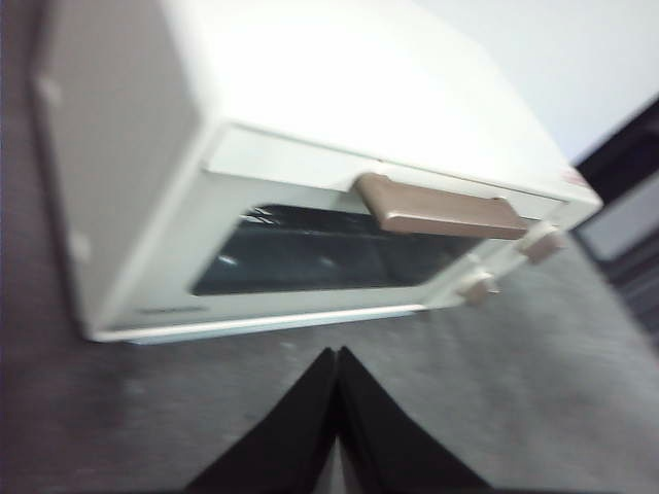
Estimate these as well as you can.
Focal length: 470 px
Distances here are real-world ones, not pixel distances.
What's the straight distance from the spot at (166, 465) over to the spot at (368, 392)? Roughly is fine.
23 cm
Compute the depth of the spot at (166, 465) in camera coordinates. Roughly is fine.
28 cm
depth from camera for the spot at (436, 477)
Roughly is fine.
7 cm
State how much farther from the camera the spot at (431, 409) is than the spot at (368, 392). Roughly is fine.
34 cm
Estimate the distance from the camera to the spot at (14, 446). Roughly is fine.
24 cm
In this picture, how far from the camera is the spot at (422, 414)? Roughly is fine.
42 cm
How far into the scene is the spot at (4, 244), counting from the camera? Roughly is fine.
30 cm
